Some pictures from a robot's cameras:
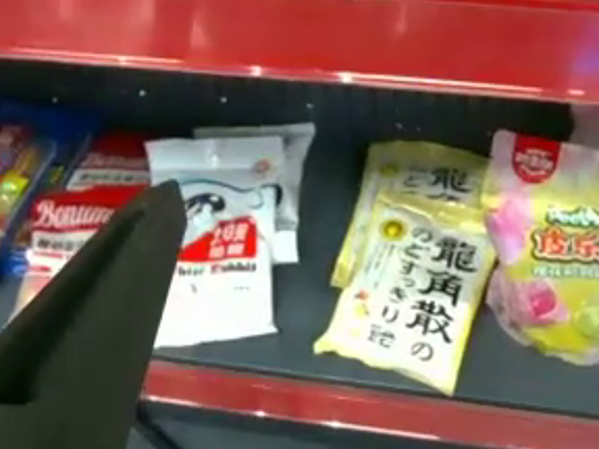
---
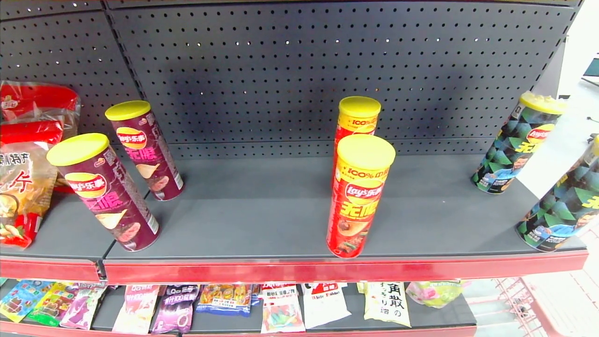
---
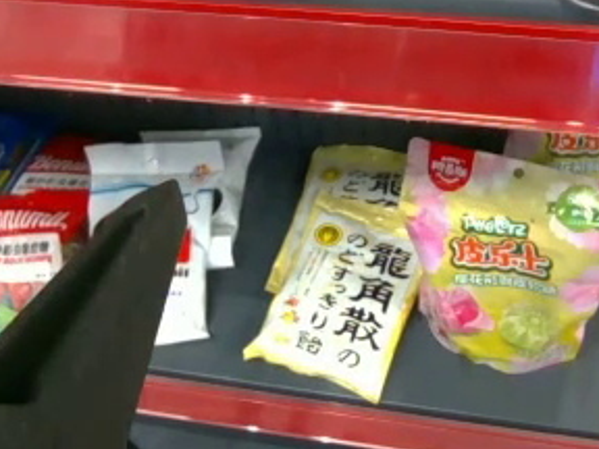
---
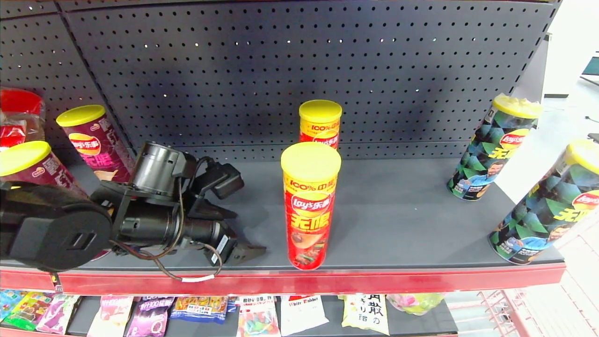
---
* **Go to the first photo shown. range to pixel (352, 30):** 10.7 inches
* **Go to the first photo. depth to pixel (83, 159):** 31.9 inches
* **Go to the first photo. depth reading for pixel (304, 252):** 27.8 inches
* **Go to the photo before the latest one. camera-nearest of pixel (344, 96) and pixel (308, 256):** pixel (344, 96)
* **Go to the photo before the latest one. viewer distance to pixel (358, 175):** 28.1 inches
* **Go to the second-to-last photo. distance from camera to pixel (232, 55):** 10.7 inches
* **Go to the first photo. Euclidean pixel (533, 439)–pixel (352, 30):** 17.6 inches
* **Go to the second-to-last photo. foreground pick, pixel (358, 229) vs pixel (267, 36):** pixel (267, 36)
